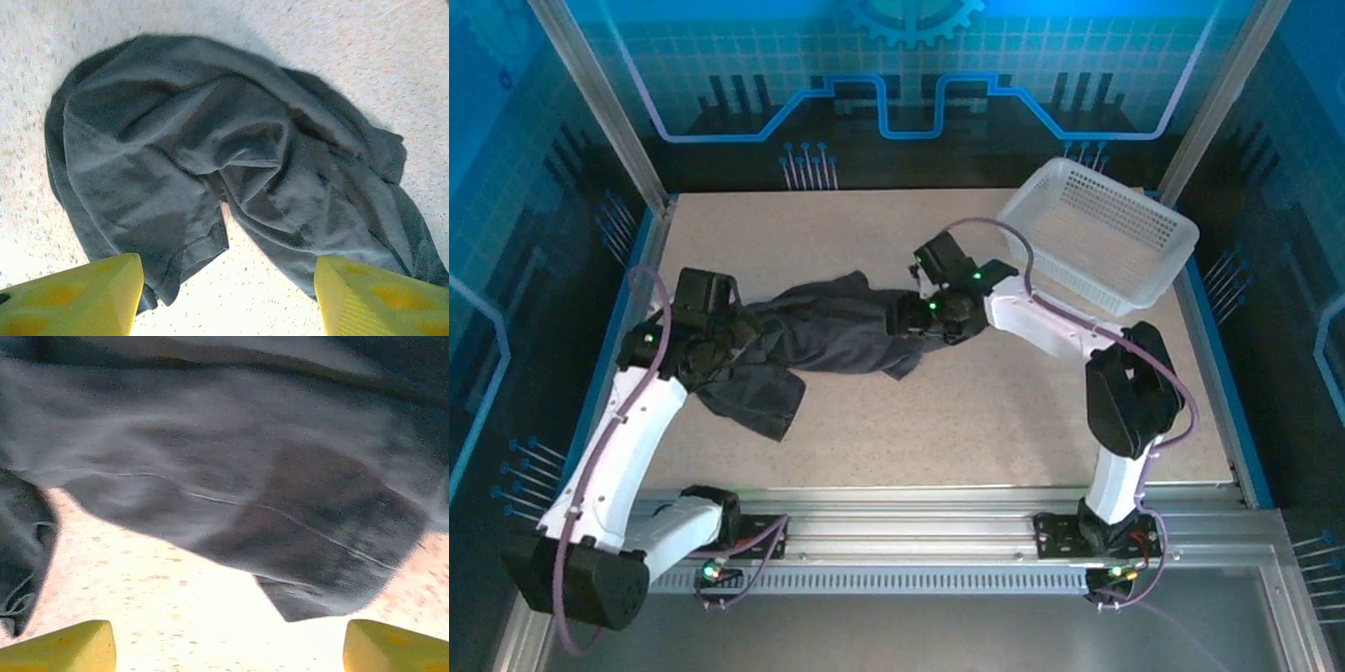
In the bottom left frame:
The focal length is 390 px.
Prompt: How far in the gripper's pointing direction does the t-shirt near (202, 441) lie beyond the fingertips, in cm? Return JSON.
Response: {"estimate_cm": 9.2}

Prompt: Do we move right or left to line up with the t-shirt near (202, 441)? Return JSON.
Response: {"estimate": "left"}

